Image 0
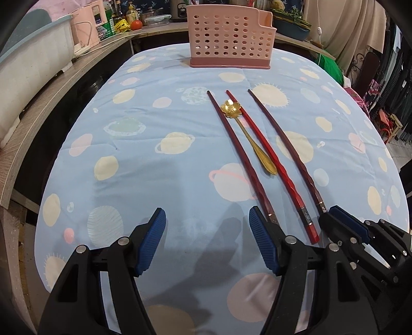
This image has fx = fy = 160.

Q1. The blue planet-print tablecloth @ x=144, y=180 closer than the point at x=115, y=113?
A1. Yes

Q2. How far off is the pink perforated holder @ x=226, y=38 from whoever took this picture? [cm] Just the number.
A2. 24

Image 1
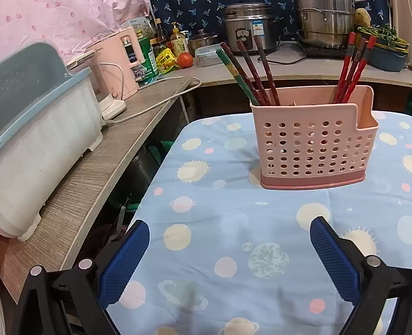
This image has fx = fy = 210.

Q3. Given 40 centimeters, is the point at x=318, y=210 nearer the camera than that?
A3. Yes

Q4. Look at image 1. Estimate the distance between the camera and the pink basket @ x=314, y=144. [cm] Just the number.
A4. 24

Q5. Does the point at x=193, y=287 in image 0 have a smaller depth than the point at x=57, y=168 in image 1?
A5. Yes

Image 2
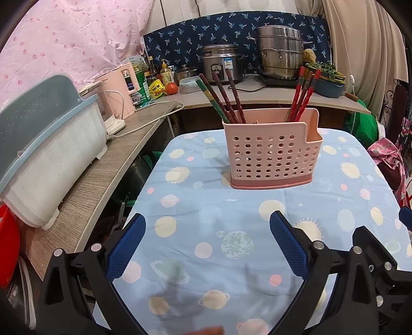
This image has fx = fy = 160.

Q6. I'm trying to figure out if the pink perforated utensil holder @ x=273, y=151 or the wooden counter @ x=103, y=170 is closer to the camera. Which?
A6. pink perforated utensil holder

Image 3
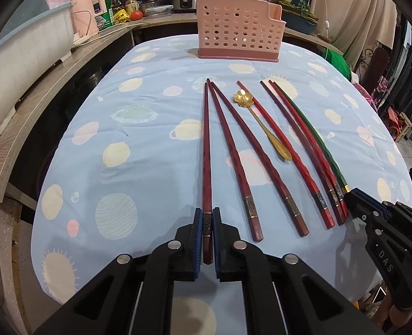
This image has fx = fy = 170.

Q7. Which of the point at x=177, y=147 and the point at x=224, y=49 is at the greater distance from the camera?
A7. point at x=224, y=49

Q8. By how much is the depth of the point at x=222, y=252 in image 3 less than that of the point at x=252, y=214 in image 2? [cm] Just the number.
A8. 20

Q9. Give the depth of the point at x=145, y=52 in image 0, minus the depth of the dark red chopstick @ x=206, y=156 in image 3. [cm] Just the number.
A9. 23

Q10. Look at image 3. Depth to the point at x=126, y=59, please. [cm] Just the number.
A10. 33

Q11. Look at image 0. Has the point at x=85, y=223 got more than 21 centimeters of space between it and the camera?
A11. No

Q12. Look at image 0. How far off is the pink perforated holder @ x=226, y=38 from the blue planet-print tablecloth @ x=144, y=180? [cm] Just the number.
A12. 30

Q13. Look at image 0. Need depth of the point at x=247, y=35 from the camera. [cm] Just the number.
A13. 23

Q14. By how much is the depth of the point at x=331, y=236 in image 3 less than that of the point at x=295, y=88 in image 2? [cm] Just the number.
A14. 60

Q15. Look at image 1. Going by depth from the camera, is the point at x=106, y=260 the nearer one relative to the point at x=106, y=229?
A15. Yes

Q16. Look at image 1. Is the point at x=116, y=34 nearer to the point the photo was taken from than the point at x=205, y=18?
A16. Yes

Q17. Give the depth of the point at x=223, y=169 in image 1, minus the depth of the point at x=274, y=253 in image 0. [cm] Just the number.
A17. 32

